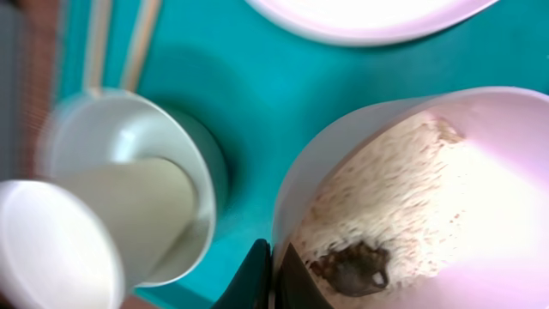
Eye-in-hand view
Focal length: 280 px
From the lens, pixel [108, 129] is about 184 mm away.
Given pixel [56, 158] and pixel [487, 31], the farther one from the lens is pixel [56, 158].
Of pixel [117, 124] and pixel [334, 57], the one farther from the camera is pixel [117, 124].
